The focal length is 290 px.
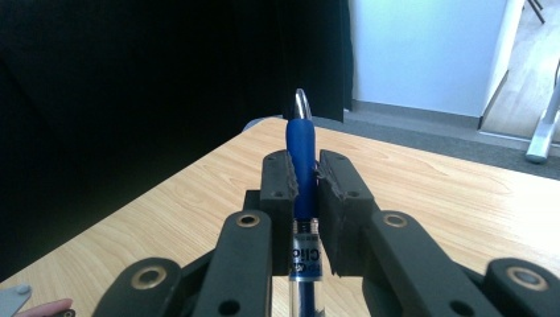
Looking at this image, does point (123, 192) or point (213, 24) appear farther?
point (213, 24)

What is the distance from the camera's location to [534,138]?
1.356 m

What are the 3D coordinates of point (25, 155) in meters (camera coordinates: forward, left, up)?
(0.854, 0.760, 0.009)

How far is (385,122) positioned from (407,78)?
0.943 feet

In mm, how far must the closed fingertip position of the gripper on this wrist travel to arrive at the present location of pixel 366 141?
408

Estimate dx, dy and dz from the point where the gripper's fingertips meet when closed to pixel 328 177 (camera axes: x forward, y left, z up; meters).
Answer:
(-0.025, -0.006, 0.001)

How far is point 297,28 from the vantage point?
1.377m

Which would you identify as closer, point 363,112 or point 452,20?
point 452,20

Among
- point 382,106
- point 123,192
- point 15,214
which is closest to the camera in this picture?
point 15,214

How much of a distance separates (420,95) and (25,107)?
5.921 feet

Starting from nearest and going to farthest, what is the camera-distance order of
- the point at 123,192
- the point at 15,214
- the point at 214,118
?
the point at 15,214, the point at 123,192, the point at 214,118

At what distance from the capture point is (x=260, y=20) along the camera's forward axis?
134.3 centimetres

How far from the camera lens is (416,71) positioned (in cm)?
164.1

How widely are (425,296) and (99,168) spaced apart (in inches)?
45.73

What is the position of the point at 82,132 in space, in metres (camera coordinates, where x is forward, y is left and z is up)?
(0.943, 0.651, 0.084)

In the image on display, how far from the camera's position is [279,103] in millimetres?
1558

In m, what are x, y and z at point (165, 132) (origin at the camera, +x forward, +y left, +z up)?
(1.147, 0.455, 0.102)

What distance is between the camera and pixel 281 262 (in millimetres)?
78

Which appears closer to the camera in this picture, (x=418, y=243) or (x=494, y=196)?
(x=418, y=243)

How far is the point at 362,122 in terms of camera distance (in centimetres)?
187.4

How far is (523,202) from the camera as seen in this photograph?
32.9 cm

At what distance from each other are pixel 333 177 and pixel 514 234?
31.8cm

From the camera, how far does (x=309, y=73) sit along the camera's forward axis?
1.476 metres

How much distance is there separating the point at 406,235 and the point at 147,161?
1191 mm

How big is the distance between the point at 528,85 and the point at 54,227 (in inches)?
104.64

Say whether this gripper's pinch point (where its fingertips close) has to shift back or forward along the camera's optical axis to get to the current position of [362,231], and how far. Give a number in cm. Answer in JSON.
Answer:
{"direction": "back", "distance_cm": 3.8}

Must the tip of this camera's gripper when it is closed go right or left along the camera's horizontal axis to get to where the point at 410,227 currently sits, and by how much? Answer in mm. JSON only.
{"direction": "right", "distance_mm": 22}
